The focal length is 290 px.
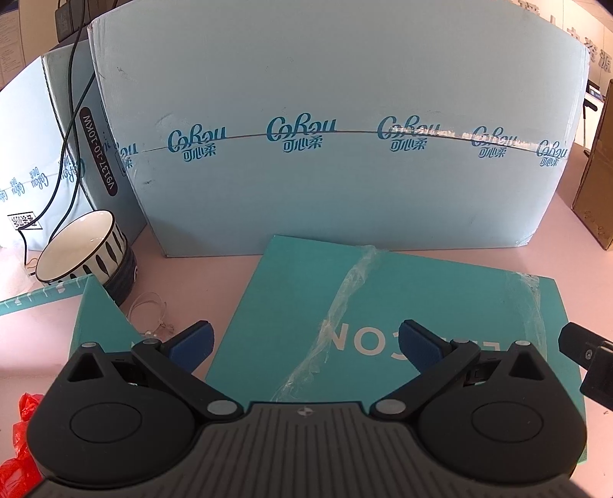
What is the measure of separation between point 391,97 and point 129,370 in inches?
8.88

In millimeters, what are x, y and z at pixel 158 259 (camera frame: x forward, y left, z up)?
(308, 173, -3)

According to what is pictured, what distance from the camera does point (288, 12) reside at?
14.0 cm

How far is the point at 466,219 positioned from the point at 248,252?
9.17 inches

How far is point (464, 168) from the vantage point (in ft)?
0.721

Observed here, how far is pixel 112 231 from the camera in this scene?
0.223 m

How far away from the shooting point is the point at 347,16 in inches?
5.53

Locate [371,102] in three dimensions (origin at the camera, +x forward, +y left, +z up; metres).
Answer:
(0.187, -0.049, 0.114)

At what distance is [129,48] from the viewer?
144 millimetres

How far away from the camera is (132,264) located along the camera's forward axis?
257 mm

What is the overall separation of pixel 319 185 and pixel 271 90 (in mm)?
90

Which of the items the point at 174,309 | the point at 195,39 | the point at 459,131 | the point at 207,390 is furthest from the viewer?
the point at 174,309

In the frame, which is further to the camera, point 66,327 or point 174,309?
point 174,309

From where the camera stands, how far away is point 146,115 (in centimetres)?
18.7

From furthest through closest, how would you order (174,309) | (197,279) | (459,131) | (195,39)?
(197,279), (174,309), (459,131), (195,39)

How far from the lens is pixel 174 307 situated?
0.849 feet

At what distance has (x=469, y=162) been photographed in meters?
0.216

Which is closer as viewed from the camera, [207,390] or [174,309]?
[207,390]

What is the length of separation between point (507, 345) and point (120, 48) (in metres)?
0.382

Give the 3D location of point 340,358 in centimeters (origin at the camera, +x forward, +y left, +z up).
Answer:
(18.6, -2.4, -6.9)

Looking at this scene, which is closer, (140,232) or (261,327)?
(261,327)

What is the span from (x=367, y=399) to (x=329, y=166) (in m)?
0.177

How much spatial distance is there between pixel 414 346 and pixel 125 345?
171 millimetres
